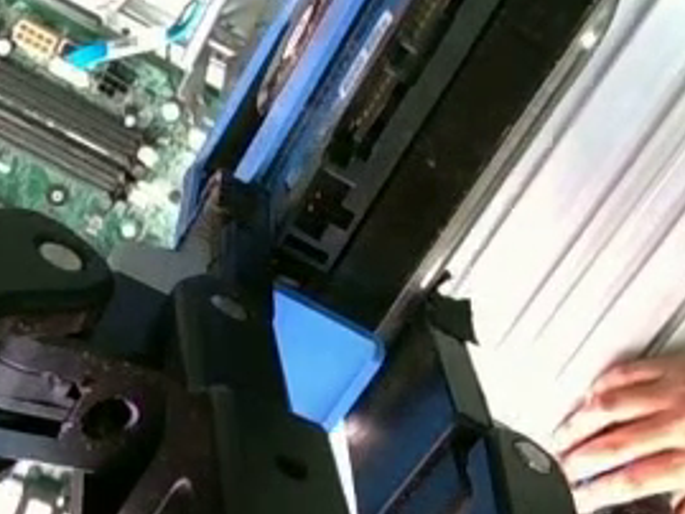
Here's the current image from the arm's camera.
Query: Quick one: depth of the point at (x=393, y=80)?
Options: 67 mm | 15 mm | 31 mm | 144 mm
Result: 144 mm
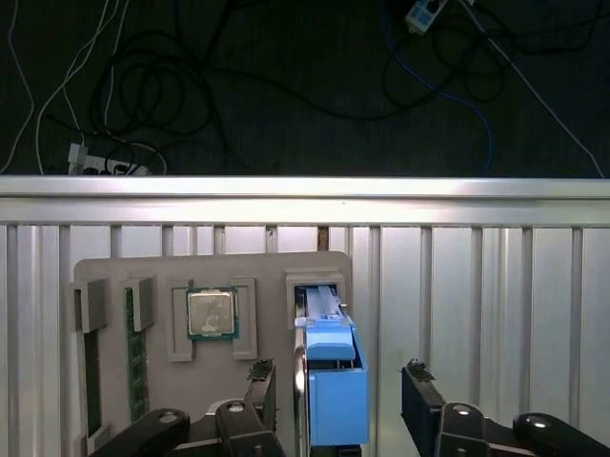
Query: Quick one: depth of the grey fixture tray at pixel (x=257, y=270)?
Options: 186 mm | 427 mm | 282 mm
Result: 282 mm
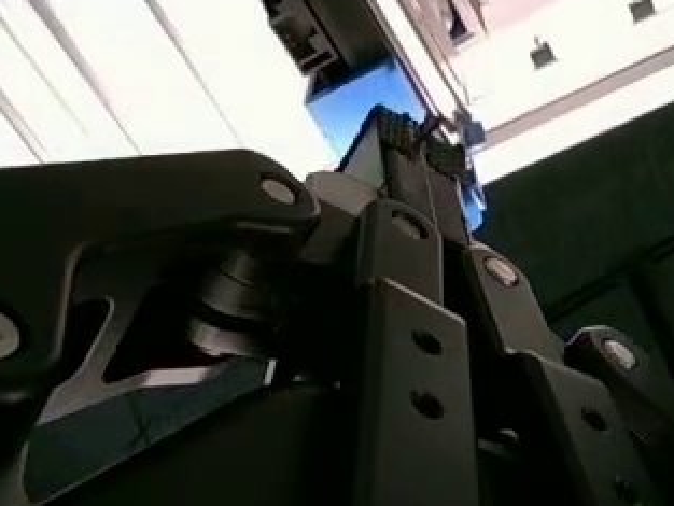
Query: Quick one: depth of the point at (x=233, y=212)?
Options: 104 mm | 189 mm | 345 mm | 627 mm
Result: 104 mm
